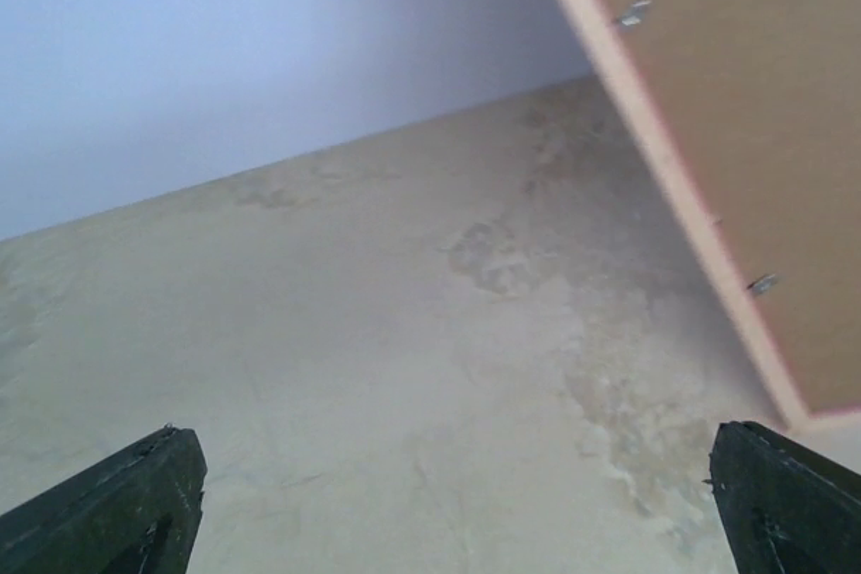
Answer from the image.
Before approaching the board at [752, 82], how far must I move horizontally and vertically to be lined up?
Options: 15.9 centimetres to the left and 3.1 centimetres up | 15.9 centimetres to the right and 3.1 centimetres up | 15.9 centimetres to the left and 3.1 centimetres down | 15.9 centimetres to the right and 3.1 centimetres down
Answer: 15.9 centimetres to the right and 3.1 centimetres up
i need the depth for the board at [752, 82]
Options: 29.3 centimetres | 16.1 centimetres
Answer: 29.3 centimetres
